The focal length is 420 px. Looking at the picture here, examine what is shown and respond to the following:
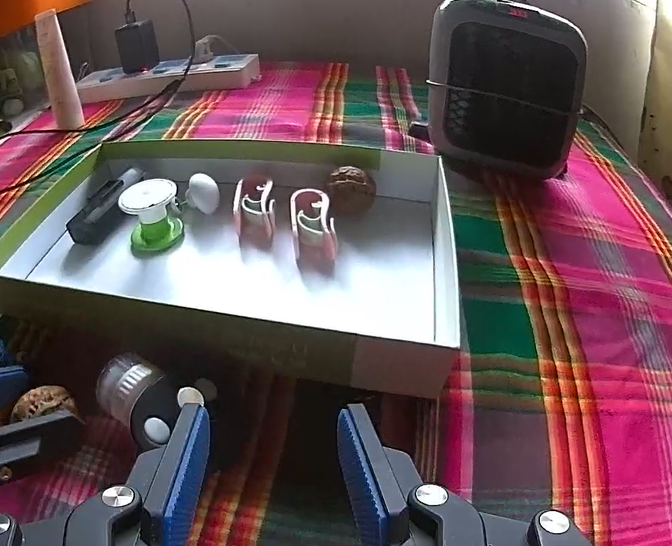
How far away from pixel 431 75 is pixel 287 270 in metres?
0.193

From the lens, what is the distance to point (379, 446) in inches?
3.79

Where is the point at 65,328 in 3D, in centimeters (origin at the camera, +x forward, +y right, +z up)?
(18.0, -13.6, -2.7)

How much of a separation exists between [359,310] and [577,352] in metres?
0.117

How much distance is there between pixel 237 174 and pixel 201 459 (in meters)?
0.214

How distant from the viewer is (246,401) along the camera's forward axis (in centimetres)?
16.4

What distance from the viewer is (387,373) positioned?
0.159 meters

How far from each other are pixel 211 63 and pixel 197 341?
41.6 cm

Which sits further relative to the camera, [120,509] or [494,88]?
[494,88]

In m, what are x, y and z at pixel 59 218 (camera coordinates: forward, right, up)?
(0.234, -0.181, 0.040)

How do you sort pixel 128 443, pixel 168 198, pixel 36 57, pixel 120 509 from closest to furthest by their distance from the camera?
1. pixel 120 509
2. pixel 128 443
3. pixel 168 198
4. pixel 36 57

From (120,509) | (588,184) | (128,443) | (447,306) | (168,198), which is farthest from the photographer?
(588,184)

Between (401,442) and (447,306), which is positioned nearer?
(401,442)

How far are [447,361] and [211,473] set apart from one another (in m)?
0.098

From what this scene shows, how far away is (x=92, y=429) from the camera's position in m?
0.147

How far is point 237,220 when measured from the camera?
0.759 ft

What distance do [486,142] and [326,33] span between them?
15.72 inches

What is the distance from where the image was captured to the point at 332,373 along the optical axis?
0.163m

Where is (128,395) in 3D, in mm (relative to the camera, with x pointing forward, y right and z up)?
(135, -75, -45)

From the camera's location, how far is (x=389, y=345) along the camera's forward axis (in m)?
0.147

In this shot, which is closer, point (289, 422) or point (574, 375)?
point (289, 422)

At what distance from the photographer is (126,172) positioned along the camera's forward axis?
25.6 centimetres

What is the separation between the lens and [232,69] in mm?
433
